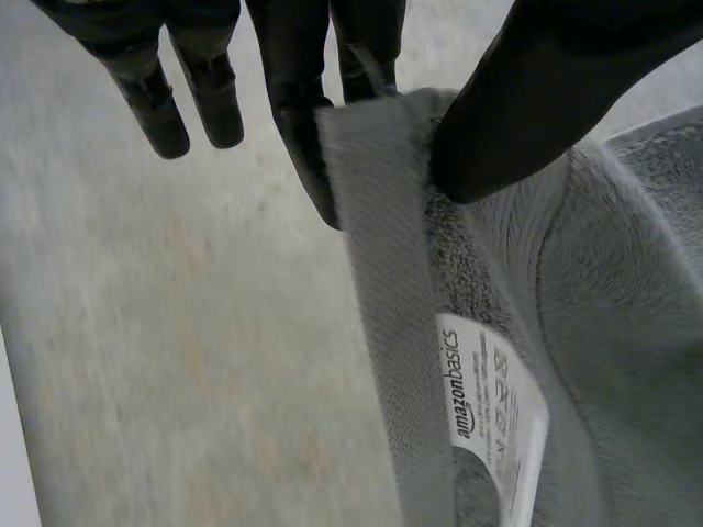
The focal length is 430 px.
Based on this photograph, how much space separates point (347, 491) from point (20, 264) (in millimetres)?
560

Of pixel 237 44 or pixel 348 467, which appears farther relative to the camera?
pixel 237 44

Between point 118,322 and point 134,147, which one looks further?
point 134,147

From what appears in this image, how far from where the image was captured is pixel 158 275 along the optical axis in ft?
2.053

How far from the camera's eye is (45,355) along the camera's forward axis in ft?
1.893

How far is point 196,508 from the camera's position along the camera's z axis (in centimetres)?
52.6

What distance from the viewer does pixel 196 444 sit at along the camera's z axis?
1.808 feet

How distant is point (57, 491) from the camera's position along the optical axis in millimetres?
523

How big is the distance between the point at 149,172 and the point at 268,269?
0.835ft

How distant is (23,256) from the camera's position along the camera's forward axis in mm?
622

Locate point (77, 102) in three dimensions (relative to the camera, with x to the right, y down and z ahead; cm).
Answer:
(-46.4, -27.8, 72.1)

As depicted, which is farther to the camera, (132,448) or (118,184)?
(118,184)

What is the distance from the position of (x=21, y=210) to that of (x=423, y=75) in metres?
0.704

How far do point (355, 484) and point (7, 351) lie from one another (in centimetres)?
49.6

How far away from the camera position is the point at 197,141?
0.706 meters

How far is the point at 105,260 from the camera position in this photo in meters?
0.628

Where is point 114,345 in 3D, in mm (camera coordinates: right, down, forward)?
(-326, 107, 587)
